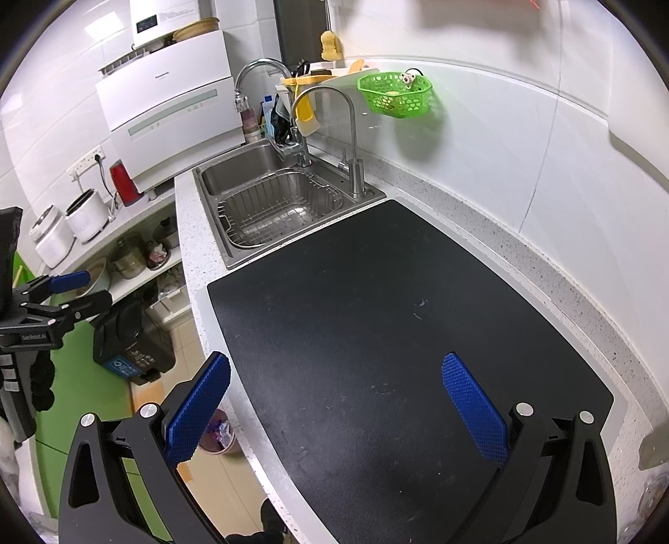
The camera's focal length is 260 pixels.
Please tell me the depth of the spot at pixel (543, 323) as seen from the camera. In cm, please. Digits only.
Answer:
32.7
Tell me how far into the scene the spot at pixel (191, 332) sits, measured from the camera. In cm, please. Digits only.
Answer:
137.9
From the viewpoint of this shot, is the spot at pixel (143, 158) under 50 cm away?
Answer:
Nope
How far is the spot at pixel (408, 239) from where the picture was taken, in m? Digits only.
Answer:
0.478
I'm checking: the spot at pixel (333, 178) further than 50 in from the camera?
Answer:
Nope
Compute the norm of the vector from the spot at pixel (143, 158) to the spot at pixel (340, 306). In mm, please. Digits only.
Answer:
1028
